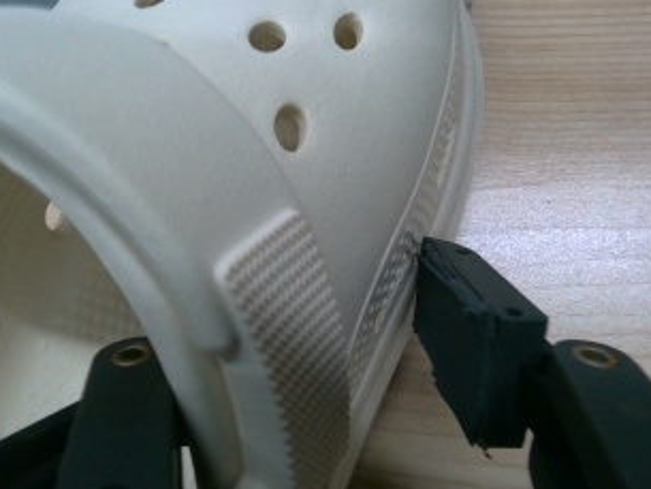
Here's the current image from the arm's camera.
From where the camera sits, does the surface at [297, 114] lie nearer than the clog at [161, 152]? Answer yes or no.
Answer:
no
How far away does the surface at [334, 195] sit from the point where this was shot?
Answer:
84 mm
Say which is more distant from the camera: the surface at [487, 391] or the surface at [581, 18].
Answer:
the surface at [581, 18]
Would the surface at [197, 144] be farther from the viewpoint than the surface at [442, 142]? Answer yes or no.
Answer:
no
